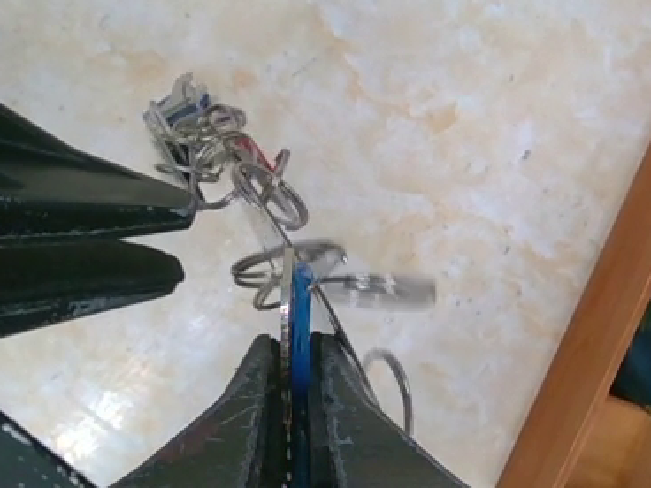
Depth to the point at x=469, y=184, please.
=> 437 mm
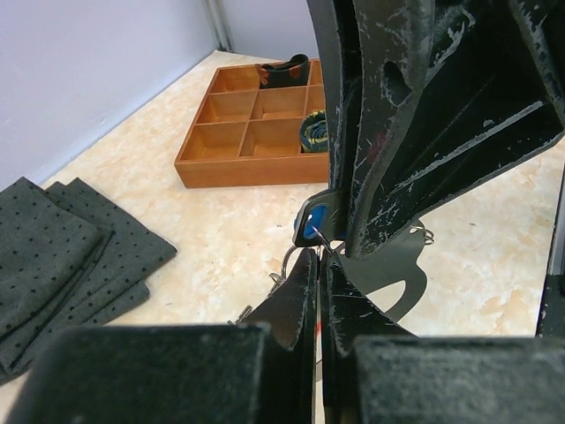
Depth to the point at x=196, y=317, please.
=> 424 mm
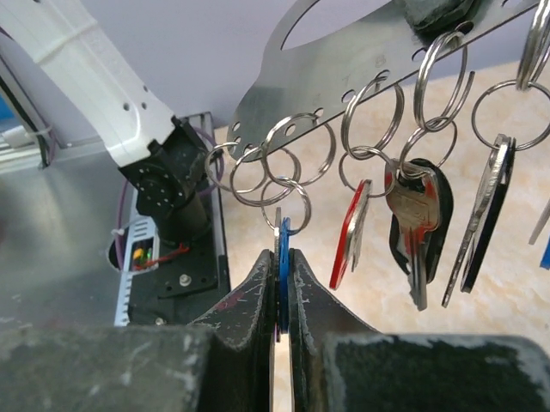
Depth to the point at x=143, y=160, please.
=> 376 mm
